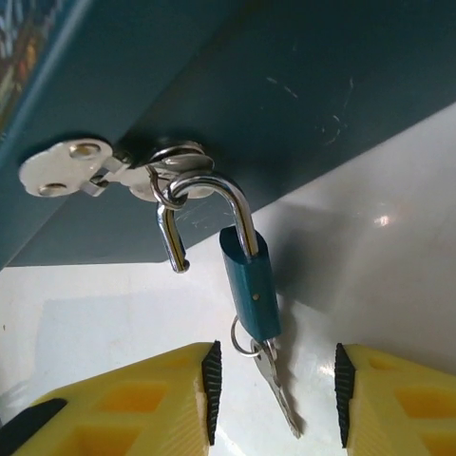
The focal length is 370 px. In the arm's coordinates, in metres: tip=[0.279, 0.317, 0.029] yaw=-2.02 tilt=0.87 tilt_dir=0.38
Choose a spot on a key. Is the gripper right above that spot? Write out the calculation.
Key: pixel (279, 394)
Going straight down, the gripper lands at: (316, 350)
Offset right in the image: about -0.010 m
Offset up in the image: about -0.014 m
Image right, in the arm's axes = (cos(yaw), sin(yaw)) = (cos(-2.02), sin(-2.02)) = (-0.434, -0.901)
Image up, in the arm's axes = (-sin(yaw), cos(yaw)) = (0.901, -0.434)
Move = offset right * image right + offset up * image up = -0.010 * (-0.434, -0.901) + (-0.014) * (0.901, -0.434) = (-0.008, 0.015) m
New position = tip + move = (0.279, 0.317) + (-0.008, 0.015) = (0.271, 0.332) m
Length of the move = sqrt((-0.008)^2 + 0.015^2) = 0.017 m
Lined up (within 0.02 m)? 0.017 < 0.02, so yes
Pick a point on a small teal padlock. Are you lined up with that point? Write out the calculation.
Small teal padlock: pixel (252, 285)
Going straight down, the gripper lands at: (316, 350)
Offset right in the image: about -0.004 m
Offset up in the image: about 0.019 m
Image right, in the arm's axes = (cos(yaw), sin(yaw)) = (cos(-2.02), sin(-2.02)) = (-0.434, -0.901)
Image up, in the arm's axes = (-sin(yaw), cos(yaw)) = (0.901, -0.434)
Move = offset right * image right + offset up * image up = -0.004 * (-0.434, -0.901) + 0.019 * (0.901, -0.434) = (0.019, -0.005) m
New position = tip + move = (0.279, 0.317) + (0.019, -0.005) = (0.298, 0.312) m
Length of the move = sqrt(0.019^2 + (-0.005)^2) = 0.01965 m
Lined up (within 0.02 m)? 0.01965 < 0.02, so yes
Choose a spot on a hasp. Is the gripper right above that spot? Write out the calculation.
Hasp: pixel (76, 166)
Going straight down, the gripper lands at: (316, 350)
Offset right in the image: about -0.003 m
Offset up in the image: about 0.042 m
Image right, in the arm's axes = (cos(yaw), sin(yaw)) = (cos(-2.02), sin(-2.02)) = (-0.434, -0.901)
Image up, in the arm's axes = (-sin(yaw), cos(yaw)) = (0.901, -0.434)
Move = offset right * image right + offset up * image up = -0.003 * (-0.434, -0.901) + 0.042 * (0.901, -0.434) = (0.039, -0.016) m
New position = tip + move = (0.279, 0.317) + (0.039, -0.016) = (0.318, 0.301) m
Length of the move = sqrt(0.039^2 + (-0.016)^2) = 0.042 m
Lined up (within 0.02 m)? 0.042 >= 0.02, so no
